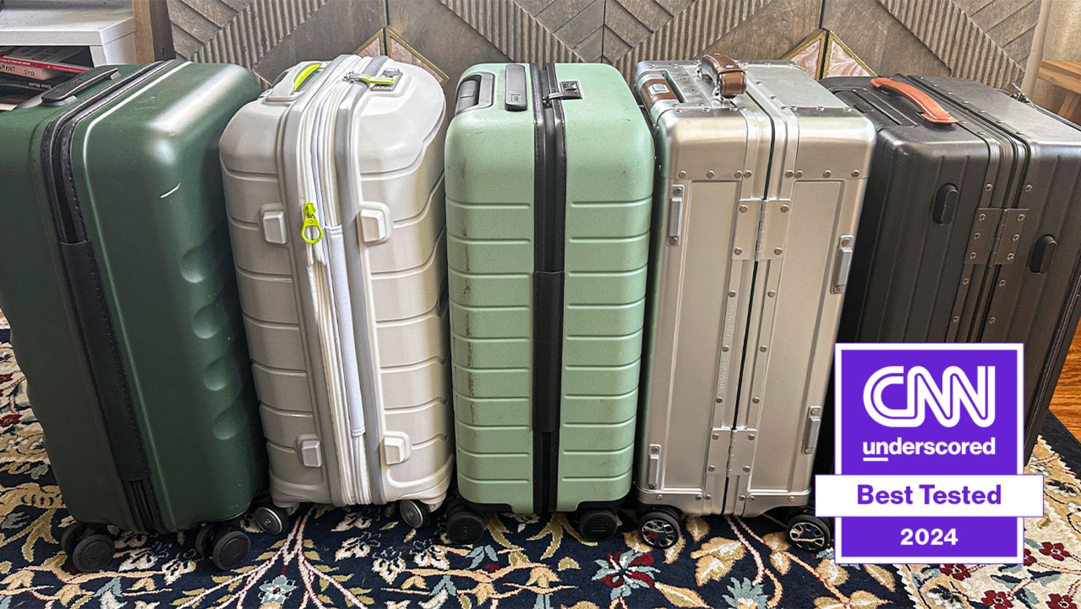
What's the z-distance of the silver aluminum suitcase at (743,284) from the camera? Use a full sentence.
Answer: The scene depth at the silver aluminum suitcase at (743,284) is 4.5 feet.
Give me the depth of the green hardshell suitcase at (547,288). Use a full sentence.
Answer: From where the picture was taken, the green hardshell suitcase at (547,288) is about 4.4 feet away.
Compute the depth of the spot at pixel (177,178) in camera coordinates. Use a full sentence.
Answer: Relative to the camera, the spot at pixel (177,178) sits at a depth of 4.2 feet.
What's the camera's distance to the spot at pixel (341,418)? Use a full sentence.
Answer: The z-distance from the camera to the spot at pixel (341,418) is 4.7 feet.
